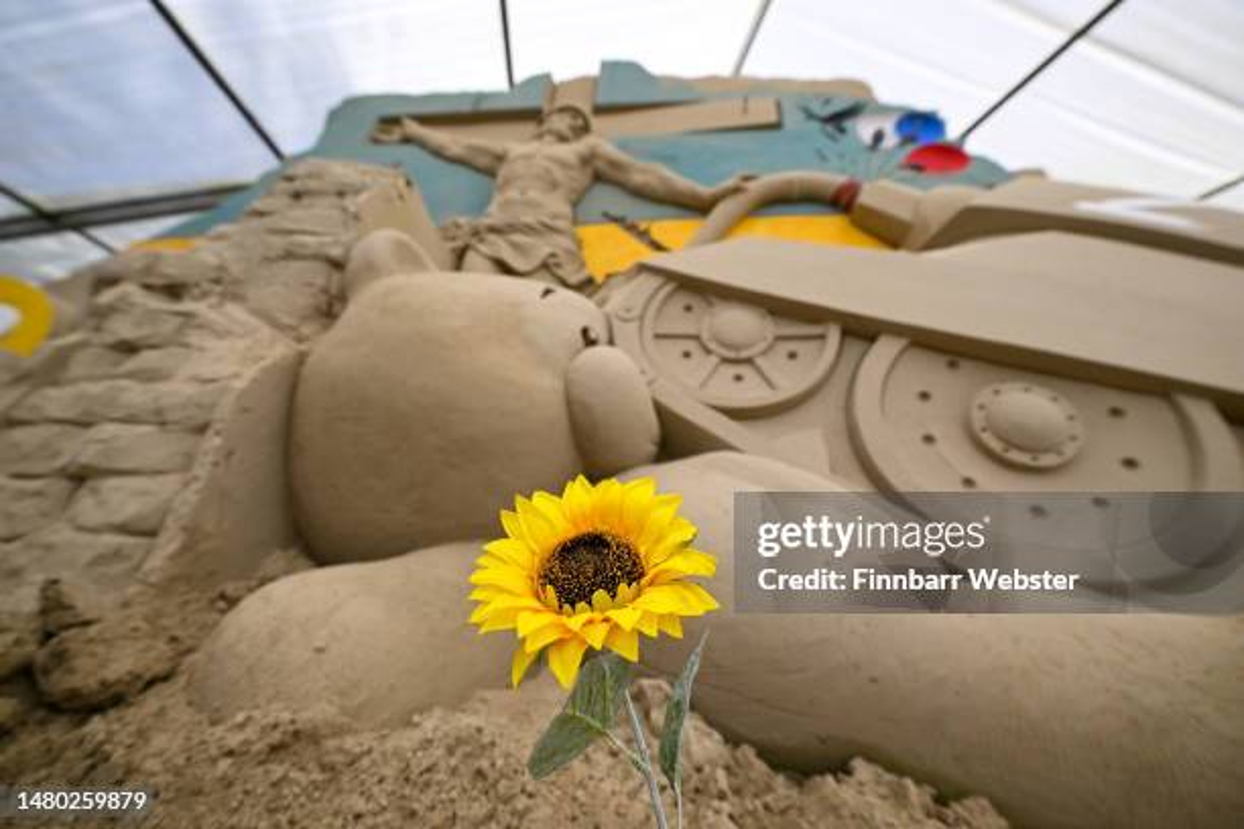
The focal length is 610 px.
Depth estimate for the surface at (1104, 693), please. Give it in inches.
17.5 inches.
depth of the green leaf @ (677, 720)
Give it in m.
About 0.313 metres.
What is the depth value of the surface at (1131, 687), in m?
Estimated at 0.446 metres.
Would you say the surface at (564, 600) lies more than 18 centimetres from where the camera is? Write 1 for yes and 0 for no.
1
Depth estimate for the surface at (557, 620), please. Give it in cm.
Approximately 31.6 centimetres.
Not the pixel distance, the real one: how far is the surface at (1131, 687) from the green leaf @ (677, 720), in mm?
approx 373 millimetres
